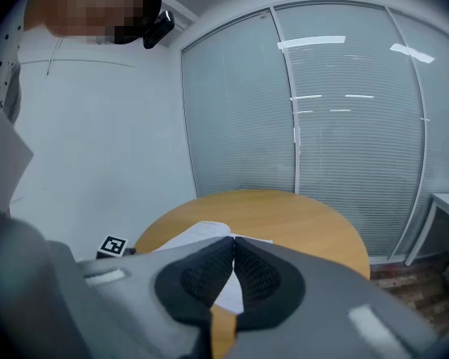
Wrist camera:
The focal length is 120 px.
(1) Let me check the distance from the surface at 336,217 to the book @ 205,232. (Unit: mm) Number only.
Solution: 612
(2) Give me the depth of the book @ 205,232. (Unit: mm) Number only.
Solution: 456
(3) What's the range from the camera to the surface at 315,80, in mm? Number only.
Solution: 561
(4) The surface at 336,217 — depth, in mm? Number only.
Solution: 440
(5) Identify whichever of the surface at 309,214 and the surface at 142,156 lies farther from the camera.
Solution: surface at 142,156
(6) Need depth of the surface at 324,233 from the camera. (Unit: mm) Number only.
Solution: 376
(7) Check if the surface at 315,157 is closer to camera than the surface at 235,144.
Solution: Yes.
